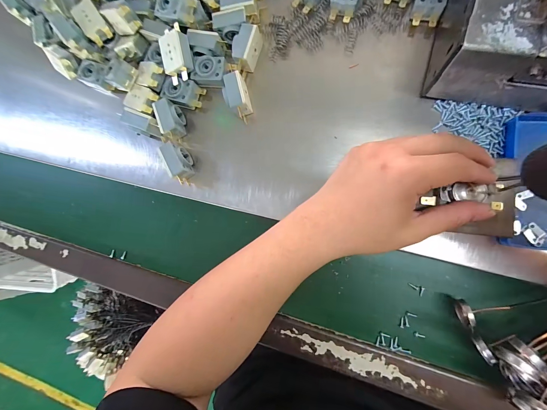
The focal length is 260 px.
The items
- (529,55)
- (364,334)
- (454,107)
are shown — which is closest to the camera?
(529,55)

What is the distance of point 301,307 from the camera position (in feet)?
0.942

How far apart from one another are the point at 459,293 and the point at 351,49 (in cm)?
26.8

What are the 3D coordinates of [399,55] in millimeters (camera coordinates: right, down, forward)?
(126, -150, 263)

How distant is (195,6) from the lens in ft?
0.903

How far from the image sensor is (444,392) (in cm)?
25.1

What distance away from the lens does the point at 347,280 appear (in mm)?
278

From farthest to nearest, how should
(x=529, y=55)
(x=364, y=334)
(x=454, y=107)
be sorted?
(x=364, y=334) > (x=454, y=107) > (x=529, y=55)

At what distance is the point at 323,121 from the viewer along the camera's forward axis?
27.8cm

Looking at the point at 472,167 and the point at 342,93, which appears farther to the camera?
the point at 342,93

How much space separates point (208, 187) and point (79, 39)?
0.706ft

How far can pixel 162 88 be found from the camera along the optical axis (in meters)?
0.293

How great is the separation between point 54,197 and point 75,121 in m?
0.789

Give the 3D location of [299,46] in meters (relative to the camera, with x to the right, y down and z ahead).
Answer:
(0.028, -0.173, 0.287)

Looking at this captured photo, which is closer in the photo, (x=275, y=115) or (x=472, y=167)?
(x=472, y=167)

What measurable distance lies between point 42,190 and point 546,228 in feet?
2.689

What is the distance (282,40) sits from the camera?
0.920 ft

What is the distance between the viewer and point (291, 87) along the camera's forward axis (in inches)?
11.36

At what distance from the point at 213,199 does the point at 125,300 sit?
2.529 ft

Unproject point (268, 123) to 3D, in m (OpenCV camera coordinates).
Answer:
(-0.006, -0.091, 0.293)

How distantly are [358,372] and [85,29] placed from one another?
18.53 inches

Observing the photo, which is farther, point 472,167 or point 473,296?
point 473,296

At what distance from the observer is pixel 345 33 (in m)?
0.273
